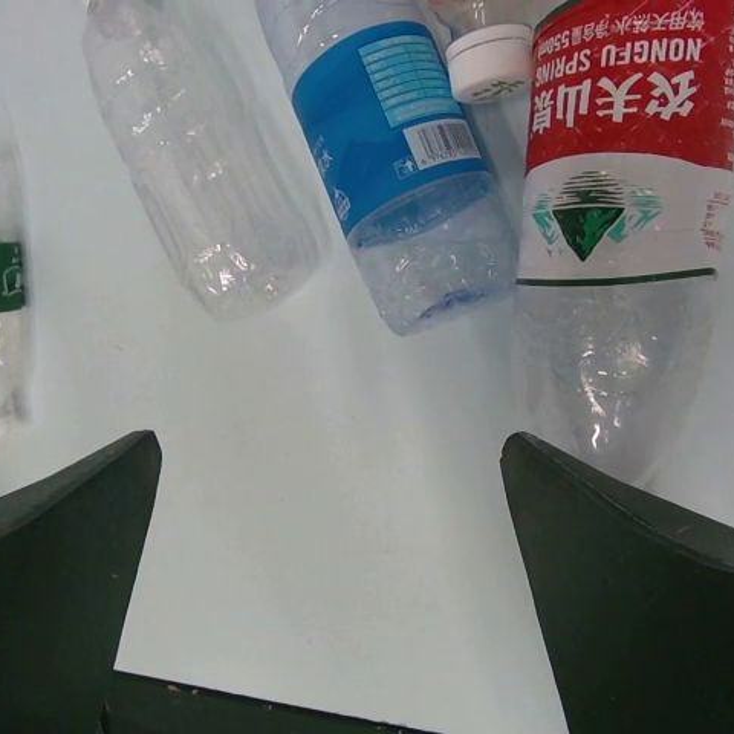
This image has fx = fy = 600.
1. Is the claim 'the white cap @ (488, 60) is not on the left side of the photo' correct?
Yes.
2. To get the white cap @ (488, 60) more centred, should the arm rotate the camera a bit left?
No.
